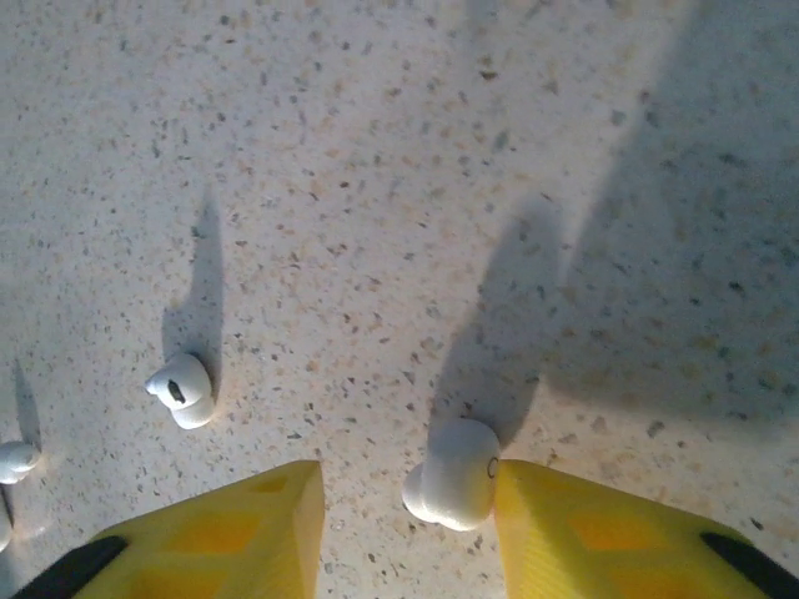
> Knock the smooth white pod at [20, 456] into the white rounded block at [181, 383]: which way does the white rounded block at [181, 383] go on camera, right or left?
right
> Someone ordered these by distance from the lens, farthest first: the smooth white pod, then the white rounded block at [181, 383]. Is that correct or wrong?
correct
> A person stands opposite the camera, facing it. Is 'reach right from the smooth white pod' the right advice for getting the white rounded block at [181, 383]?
no
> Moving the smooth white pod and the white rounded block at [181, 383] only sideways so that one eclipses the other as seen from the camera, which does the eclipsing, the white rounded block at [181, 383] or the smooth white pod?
the white rounded block
